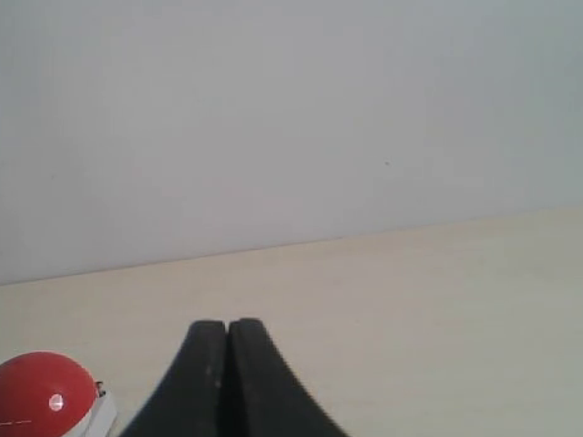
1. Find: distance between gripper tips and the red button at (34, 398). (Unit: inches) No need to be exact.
13
